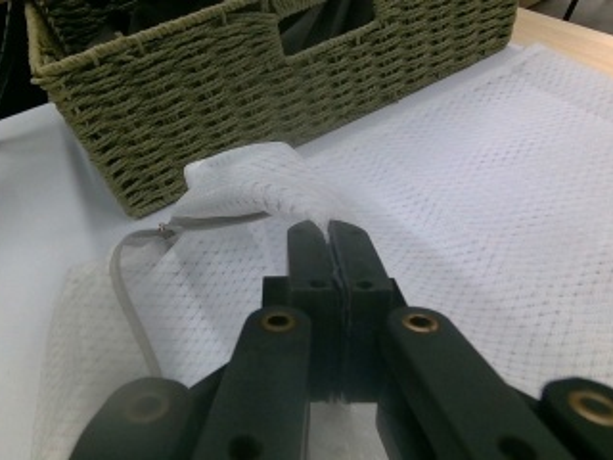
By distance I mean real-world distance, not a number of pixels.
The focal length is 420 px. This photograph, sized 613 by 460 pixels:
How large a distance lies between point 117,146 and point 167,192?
50 millimetres

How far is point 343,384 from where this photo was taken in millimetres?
84

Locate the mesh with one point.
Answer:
(246,181)

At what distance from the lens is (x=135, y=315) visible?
250mm

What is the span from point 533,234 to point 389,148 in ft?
0.395

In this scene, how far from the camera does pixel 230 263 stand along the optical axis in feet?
0.837

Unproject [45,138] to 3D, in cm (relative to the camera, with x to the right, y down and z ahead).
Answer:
(-26.6, -9.2, 40.7)

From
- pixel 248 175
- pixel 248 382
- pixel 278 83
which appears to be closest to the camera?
pixel 248 382

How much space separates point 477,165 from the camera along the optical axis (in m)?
0.298

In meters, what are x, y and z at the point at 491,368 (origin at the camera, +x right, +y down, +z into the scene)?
(0.027, 0.020, 0.062)

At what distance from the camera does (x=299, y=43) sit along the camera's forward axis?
30.7cm

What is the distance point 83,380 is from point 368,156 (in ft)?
0.799

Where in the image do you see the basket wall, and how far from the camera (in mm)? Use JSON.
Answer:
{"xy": [265, 106], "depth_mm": 308}

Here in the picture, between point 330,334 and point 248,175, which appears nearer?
point 330,334

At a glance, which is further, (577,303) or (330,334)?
(577,303)

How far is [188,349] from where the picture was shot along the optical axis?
0.231 meters

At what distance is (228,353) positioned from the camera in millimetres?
224

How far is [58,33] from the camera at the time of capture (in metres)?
0.421

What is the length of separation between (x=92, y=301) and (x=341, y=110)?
23.5cm
